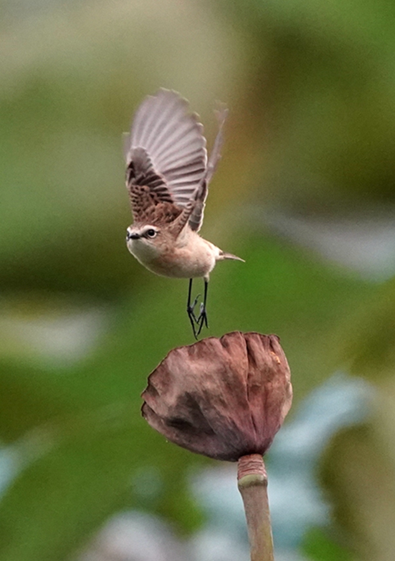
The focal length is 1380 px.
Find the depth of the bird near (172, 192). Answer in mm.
about 802 mm
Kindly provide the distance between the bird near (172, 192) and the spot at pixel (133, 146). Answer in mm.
about 35 mm
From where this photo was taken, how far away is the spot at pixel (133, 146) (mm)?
about 797 mm
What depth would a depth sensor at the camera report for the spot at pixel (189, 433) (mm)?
about 624 mm
